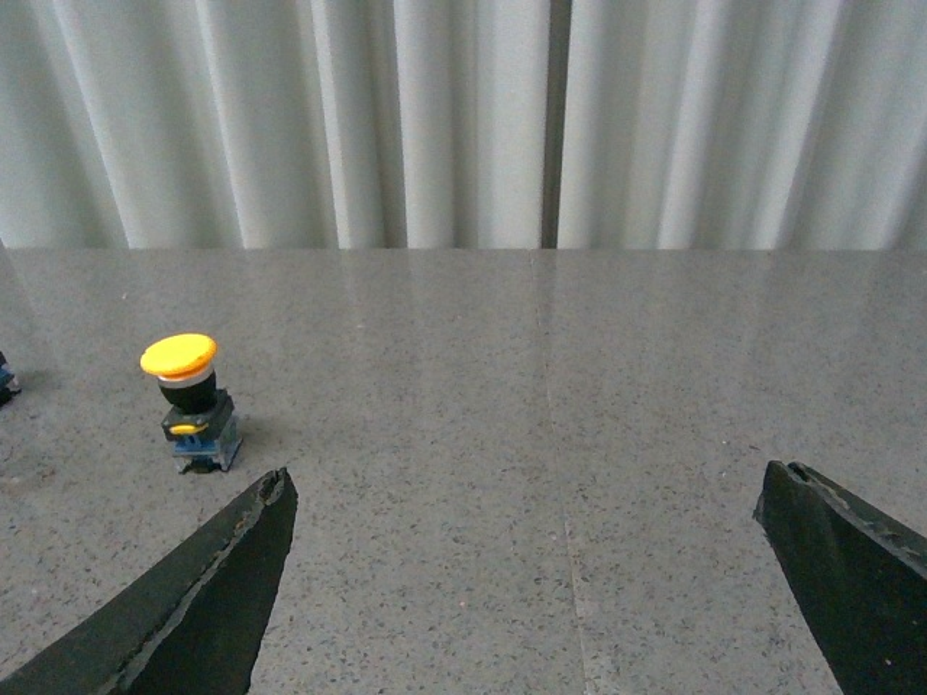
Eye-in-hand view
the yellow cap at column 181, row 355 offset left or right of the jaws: Left by 164 millimetres.
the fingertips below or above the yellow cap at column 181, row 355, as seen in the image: Below.
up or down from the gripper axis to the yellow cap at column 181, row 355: Down.
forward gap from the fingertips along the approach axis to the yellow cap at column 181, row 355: 198 millimetres.
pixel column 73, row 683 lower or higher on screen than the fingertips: Lower.
